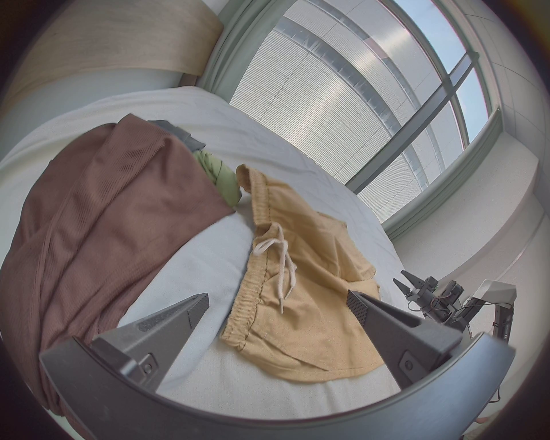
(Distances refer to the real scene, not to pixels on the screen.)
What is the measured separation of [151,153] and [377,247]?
3.064 feet

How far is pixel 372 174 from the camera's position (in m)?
1.218

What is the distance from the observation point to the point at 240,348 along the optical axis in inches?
5.22

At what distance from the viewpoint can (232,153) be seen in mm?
396

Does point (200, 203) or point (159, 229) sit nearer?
point (159, 229)

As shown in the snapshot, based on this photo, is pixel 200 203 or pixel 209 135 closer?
pixel 200 203

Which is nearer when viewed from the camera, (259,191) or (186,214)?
(186,214)

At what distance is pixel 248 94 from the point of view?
878 millimetres

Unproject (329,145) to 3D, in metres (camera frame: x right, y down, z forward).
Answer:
(0.474, -0.652, 1.172)

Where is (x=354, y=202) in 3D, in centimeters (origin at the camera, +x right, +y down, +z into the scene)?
(59.5, -13.0, 102.5)

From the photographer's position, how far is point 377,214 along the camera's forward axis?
5.182 ft

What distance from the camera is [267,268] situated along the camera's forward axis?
8.17 inches

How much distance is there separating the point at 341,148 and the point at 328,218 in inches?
40.42

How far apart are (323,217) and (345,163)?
1.100 meters

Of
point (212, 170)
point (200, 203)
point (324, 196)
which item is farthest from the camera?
point (324, 196)

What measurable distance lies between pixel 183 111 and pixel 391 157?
1.559 meters

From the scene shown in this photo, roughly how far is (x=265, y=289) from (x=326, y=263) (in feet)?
0.450

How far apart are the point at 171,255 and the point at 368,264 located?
21.10 inches

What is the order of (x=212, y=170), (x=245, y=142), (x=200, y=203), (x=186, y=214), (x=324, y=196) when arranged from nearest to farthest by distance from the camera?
1. (x=186, y=214)
2. (x=200, y=203)
3. (x=212, y=170)
4. (x=245, y=142)
5. (x=324, y=196)

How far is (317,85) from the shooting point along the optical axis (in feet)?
2.758

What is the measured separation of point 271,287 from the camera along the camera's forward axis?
0.637 feet

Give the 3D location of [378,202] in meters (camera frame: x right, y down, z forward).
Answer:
(1.160, -0.205, 1.459)

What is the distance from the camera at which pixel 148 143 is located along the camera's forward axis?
5.94 inches
